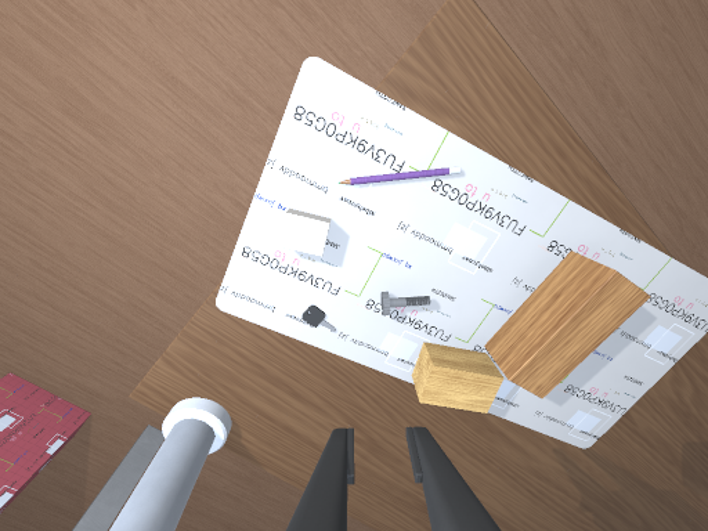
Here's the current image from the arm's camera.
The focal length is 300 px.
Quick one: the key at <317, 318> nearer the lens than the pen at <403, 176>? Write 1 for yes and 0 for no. 0
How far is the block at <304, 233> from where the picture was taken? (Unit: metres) From the lens, the block at <304, 233> is about 0.328 m away.
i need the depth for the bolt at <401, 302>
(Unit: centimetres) The depth of the bolt at <401, 302> is 36.8 cm.
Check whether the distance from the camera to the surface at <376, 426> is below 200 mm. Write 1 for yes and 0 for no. 0
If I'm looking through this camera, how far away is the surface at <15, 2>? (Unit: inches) The surface at <15, 2> appears at a camera distance of 33.5 in.
